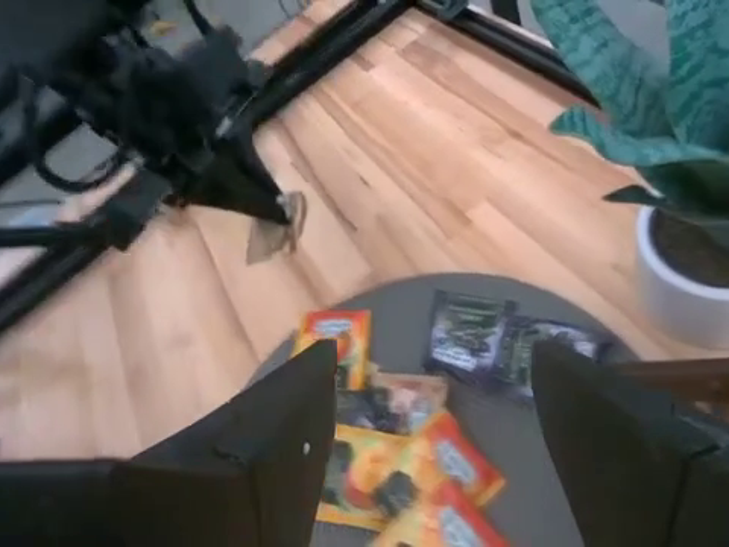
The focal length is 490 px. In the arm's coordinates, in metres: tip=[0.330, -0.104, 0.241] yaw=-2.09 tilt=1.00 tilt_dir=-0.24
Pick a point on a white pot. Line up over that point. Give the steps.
White pot: pixel (717, 318)
Where the gripper would land: (575, 512)
Offset right in the image: about 0.102 m
Offset up in the image: about 0.090 m
Image right, in the arm's axes = (cos(yaw), sin(yaw)) = (cos(-2.09), sin(-2.09)) = (-0.496, -0.868)
Image up, in the arm's axes = (-sin(yaw), cos(yaw)) = (0.868, -0.496)
Move = offset right * image right + offset up * image up = 0.102 * (-0.496, -0.868) + 0.090 * (0.868, -0.496) = (0.028, -0.133) m
Target = tip + move = (0.330, -0.104) + (0.028, -0.133) = (0.358, -0.237) m
Length of the move = sqrt(0.028^2 + (-0.133)^2) = 0.136 m
Lined up to begin with (within 0.02 m)? 0.136 >= 0.02, so no
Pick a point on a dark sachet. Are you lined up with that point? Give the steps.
Dark sachet: pixel (470, 316)
Where the gripper would land: (575, 512)
Offset right in the image: about -0.052 m
Offset up in the image: about 0.144 m
Image right, in the arm's axes = (cos(yaw), sin(yaw)) = (cos(-2.09), sin(-2.09)) = (-0.496, -0.868)
Image up, in the arm's axes = (-sin(yaw), cos(yaw)) = (0.868, -0.496)
Move = offset right * image right + offset up * image up = -0.052 * (-0.496, -0.868) + 0.144 * (0.868, -0.496) = (0.151, -0.026) m
Target = tip + move = (0.330, -0.104) + (0.151, -0.026) = (0.481, -0.130) m
Length of the move = sqrt(0.151^2 + (-0.026)^2) = 0.153 m
Lined up (within 0.02 m)? 0.153 >= 0.02, so no
